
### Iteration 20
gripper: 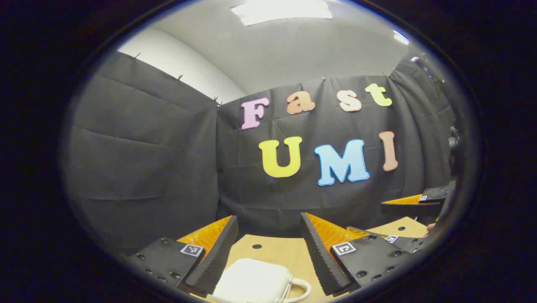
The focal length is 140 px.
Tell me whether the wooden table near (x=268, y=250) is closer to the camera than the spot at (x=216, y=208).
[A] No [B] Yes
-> B
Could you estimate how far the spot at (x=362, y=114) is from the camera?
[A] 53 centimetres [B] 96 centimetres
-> B
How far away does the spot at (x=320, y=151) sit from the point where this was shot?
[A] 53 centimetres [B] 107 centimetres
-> B

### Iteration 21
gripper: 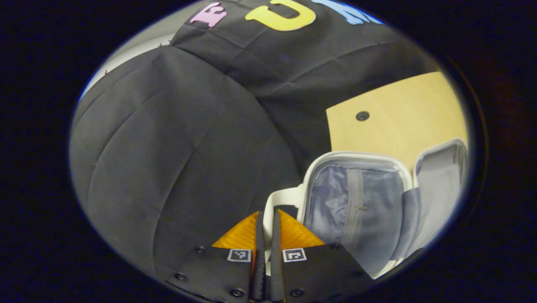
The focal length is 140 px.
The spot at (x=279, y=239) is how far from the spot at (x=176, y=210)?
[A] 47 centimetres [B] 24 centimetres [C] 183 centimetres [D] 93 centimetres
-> A
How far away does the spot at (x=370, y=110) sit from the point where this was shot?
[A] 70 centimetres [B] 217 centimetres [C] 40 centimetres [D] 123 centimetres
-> C

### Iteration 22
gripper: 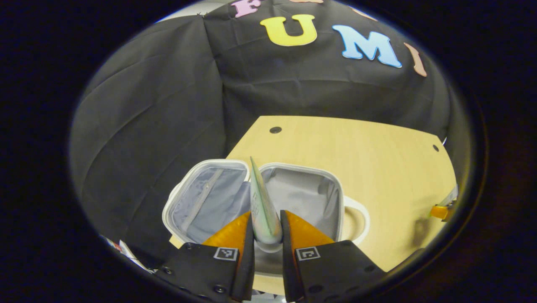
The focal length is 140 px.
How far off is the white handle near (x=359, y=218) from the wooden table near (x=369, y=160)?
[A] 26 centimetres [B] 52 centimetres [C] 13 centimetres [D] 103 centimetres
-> A
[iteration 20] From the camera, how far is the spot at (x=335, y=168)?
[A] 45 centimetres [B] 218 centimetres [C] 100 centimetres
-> C
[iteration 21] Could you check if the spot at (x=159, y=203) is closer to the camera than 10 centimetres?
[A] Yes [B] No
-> B
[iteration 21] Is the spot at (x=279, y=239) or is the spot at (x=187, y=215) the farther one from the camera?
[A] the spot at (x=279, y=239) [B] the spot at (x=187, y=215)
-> B
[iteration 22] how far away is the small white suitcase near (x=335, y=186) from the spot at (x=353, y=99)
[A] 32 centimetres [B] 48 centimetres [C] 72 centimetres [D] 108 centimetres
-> C
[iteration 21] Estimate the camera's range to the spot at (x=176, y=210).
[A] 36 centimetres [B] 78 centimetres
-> A
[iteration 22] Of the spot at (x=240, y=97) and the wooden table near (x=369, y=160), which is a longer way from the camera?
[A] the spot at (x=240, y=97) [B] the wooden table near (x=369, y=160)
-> A
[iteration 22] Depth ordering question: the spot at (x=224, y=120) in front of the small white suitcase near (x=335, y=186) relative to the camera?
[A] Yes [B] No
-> B
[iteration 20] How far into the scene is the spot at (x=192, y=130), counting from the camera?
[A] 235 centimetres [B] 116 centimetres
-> B
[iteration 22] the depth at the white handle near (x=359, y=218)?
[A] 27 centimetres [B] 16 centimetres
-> A
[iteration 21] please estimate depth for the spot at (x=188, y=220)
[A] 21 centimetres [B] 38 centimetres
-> B
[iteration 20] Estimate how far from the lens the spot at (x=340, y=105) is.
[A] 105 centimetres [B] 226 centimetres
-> A
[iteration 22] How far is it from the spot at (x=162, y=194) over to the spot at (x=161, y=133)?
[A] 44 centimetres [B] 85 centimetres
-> A
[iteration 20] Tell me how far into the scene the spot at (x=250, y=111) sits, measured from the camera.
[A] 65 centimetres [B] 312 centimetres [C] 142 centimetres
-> C
